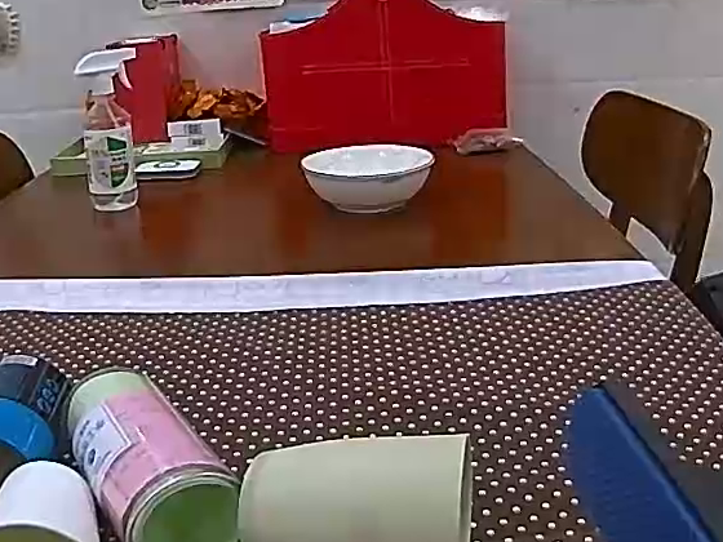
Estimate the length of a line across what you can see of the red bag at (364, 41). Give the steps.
Physical span ~ 41.7 cm
Edges: (260, 46), (505, 35)
Span in the image = sqrt((505 - 260)**2 + (46 - 35)**2) = 245 px
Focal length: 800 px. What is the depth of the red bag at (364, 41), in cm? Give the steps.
Depth = focal length * physical span / span in the image = 800 * 41.7 / 245 = 136.2 cm
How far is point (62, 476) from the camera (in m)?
0.386
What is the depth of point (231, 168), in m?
1.274
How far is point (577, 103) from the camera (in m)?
1.482
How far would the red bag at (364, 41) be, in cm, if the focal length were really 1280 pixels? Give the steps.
Depth = focal length * physical span / span in the image = 1280 * 41.7 / 245 = 217.9 cm
